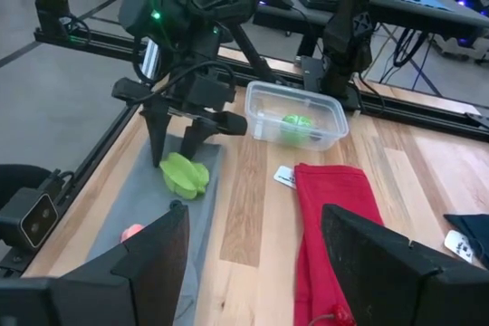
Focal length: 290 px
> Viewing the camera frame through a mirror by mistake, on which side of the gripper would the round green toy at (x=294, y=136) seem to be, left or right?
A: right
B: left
B
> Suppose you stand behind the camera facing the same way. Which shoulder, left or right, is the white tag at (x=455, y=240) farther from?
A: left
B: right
A
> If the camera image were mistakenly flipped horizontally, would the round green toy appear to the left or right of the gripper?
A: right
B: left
B
